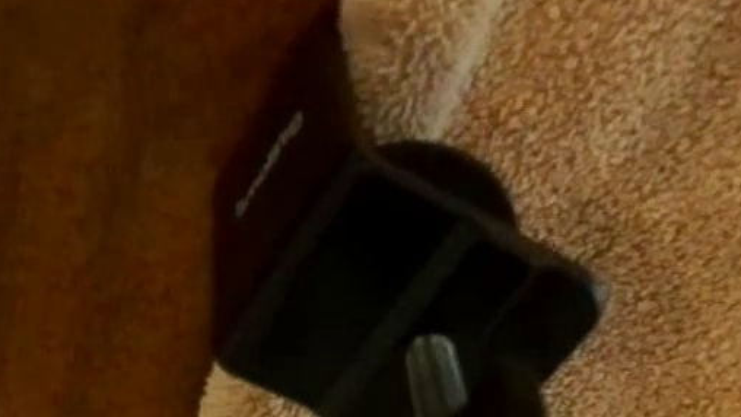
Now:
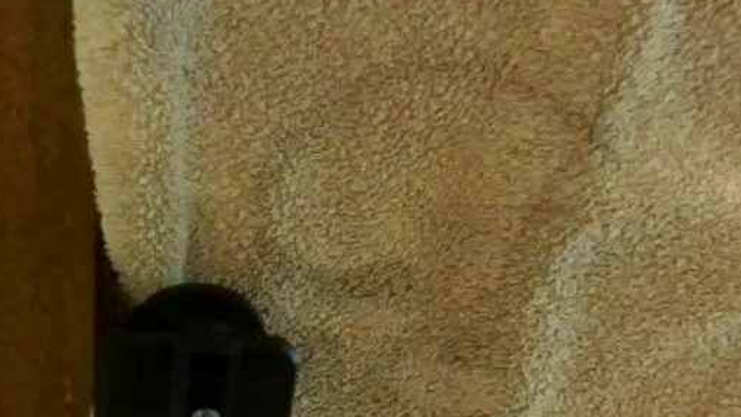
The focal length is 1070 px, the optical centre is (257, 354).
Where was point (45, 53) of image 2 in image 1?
out of view
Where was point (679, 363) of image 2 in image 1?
out of view
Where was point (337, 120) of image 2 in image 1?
out of view
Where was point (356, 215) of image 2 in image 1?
out of view
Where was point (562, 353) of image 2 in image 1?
out of view
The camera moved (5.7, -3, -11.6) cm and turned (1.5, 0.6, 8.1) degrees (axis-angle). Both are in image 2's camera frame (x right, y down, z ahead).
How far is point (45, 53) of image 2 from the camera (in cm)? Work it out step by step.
In image 1: out of view, so can't triangulate
Estimated depth ≈ 29.8 cm
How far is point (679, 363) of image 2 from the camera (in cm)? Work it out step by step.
In image 1: out of view, so can't triangulate
Estimated depth ≈ 38.3 cm
